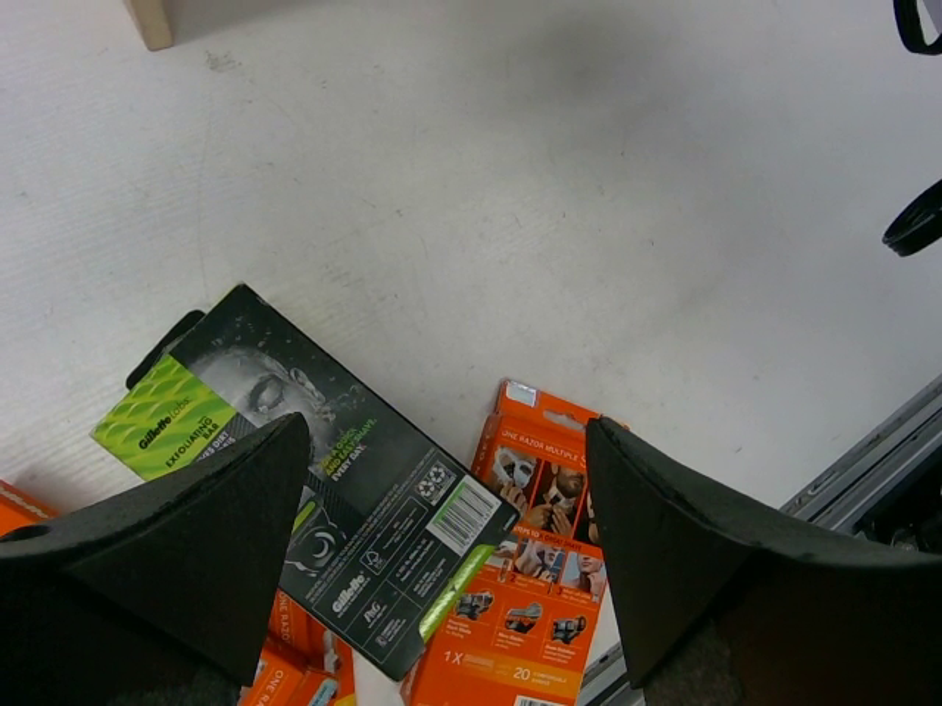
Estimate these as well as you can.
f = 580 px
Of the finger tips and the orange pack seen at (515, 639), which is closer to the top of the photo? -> The finger tips are nearer the top of the photo than the orange pack seen at (515, 639).
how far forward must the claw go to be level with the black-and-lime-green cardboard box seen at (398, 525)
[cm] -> The forward offset of the black-and-lime-green cardboard box seen at (398, 525) from the gripper's fingertips along the gripper's pointing direction is 3.0cm.
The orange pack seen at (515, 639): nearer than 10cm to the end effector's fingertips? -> No
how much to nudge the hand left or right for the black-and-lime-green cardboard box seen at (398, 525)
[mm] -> The side-to-side move that centers the gripper on the black-and-lime-green cardboard box seen at (398, 525) is 28mm to the left.
